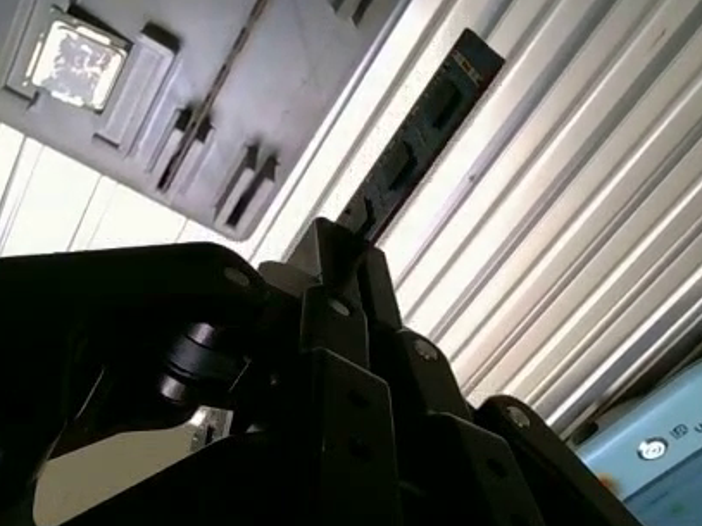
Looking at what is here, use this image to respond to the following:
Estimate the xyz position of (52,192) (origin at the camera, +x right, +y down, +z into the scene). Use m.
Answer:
(-0.150, -0.036, 0.334)

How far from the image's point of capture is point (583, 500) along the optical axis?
0.10 metres

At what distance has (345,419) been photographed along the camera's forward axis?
0.09 metres

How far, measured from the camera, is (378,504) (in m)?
0.07

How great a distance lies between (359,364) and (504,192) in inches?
10.31

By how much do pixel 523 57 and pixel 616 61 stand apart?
43mm

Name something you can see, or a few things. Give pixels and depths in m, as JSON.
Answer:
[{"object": "ram", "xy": [419, 138], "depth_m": 0.147}]

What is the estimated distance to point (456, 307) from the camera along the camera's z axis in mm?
382

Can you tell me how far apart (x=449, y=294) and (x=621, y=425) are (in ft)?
0.40

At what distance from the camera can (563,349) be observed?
40.0 centimetres

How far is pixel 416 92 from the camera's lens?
32.3 centimetres

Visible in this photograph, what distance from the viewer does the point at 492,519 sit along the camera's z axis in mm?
79

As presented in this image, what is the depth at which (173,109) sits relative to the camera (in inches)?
12.27

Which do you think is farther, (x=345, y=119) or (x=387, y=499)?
(x=345, y=119)

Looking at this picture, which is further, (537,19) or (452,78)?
(537,19)

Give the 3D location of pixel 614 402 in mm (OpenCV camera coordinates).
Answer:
(161, 86, 423)

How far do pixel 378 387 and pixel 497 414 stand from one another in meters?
0.03

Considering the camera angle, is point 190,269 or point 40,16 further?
point 40,16
